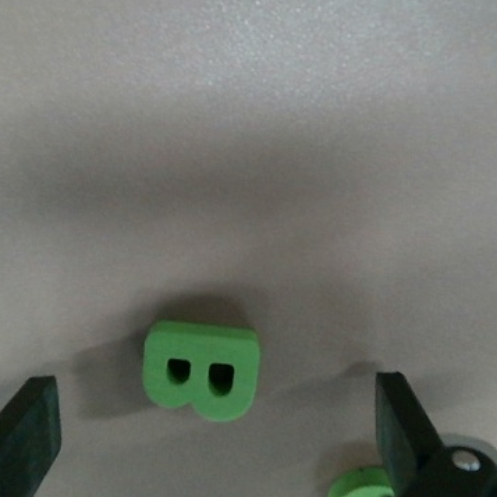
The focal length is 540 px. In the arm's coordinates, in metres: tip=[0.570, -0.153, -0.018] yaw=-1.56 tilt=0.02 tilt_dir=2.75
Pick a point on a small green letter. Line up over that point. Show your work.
Small green letter: at (199, 365)
Where the gripper would land: (217, 383)
Gap right in the image ≈ -0.004 m
Gap up in the image ≈ 0.015 m
Image right, in the arm's axes = (cos(yaw), sin(yaw)) = (cos(-1.56), sin(-1.56)) = (0.011, -1.000)
Image up, in the arm's axes = (-sin(yaw), cos(yaw)) = (1.000, 0.011)
Move = gap right × image right + gap up × image up = -0.004 × (0.011, -1.000) + 0.015 × (1.000, 0.011) = (0.015, 0.004) m
New position = tip + move = (0.570, -0.153) + (0.015, 0.004) = (0.585, -0.149) m
Length of the move = √(0.015² + 0.004²) = 0.016 m
Lined up before moving (within 0.02 m)? 0.016 < 0.02, so yes
